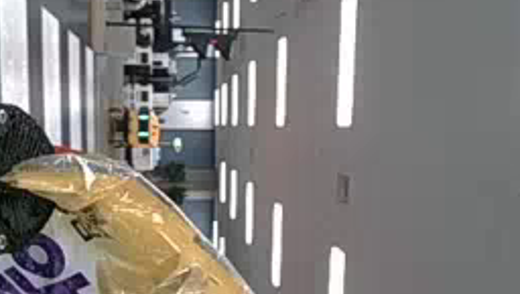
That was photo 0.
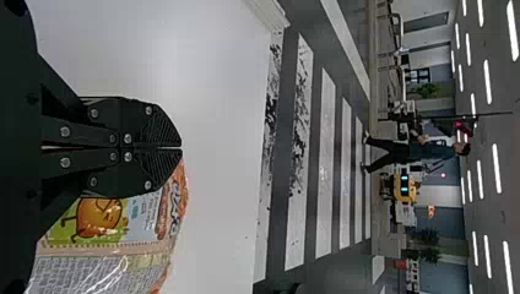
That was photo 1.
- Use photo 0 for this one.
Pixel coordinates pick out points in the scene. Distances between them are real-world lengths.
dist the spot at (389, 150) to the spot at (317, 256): 187 cm
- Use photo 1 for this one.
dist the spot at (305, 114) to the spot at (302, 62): 53 cm
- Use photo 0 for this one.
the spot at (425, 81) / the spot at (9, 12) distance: 276 cm
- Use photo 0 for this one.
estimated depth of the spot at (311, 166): 517 cm
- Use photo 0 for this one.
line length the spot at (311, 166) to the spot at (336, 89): 103 cm
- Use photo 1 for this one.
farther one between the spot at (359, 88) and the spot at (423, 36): the spot at (423, 36)
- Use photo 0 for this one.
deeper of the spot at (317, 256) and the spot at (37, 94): the spot at (317, 256)
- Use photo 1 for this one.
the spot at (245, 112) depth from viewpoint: 50 cm
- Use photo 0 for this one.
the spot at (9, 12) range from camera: 280 cm
